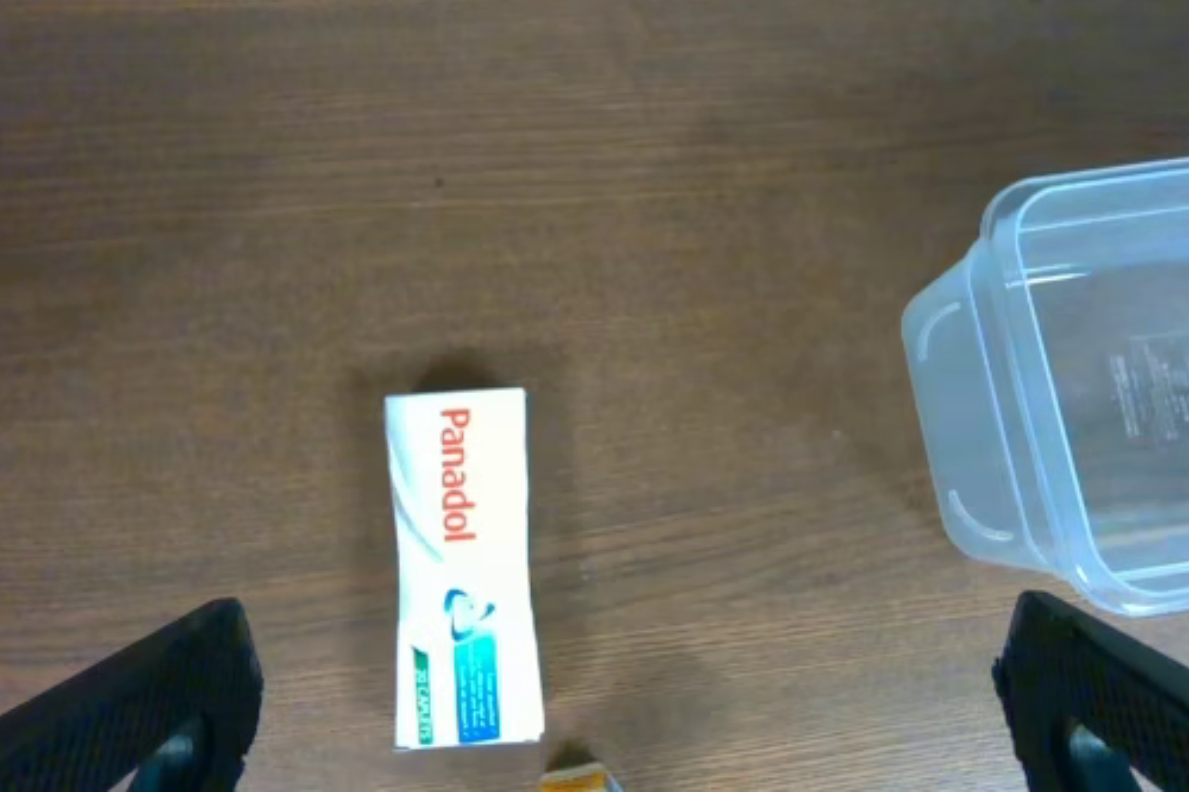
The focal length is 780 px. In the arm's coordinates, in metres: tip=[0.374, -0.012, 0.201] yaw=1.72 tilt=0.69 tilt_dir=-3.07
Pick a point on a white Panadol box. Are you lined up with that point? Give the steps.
White Panadol box: pixel (462, 567)
Spot straight below the gripper: (598, 575)
Offset right in the image ~ -0.047 m
Offset up in the image ~ 0.004 m
Image right, in the arm's axes = (cos(yaw), sin(yaw)) = (cos(1.72), sin(1.72)) = (-0.149, 0.989)
Image up, in the arm's axes = (-sin(yaw), cos(yaw)) = (-0.989, -0.149)
Move = offset right * image right + offset up * image up = -0.047 * (-0.149, 0.989) + 0.004 * (-0.989, -0.149) = (0.003, -0.047) m
Goal = tip + move = (0.374, -0.012) + (0.003, -0.047) = (0.377, -0.059) m
Distance to move = sqrt(0.003**2 + (-0.047)**2) = 0.047 m
Lined up (within 0.02 m)? 0.047 >= 0.02, so no
